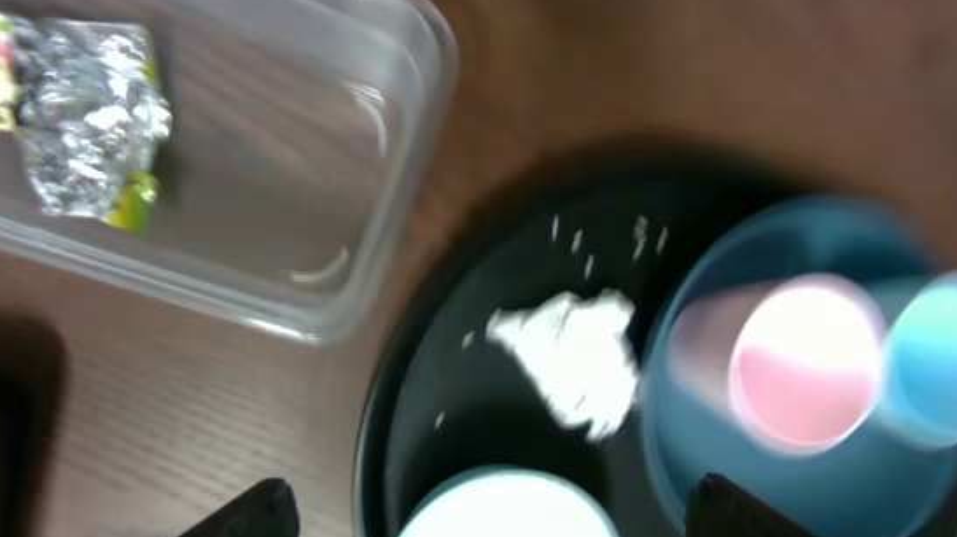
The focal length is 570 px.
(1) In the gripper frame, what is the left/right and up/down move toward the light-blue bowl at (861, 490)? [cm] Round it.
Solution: right 22 cm; down 17 cm
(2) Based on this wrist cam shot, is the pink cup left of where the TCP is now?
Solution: no
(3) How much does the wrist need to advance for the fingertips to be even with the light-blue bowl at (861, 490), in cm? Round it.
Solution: 18 cm
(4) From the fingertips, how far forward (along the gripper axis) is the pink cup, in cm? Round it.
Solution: 16 cm
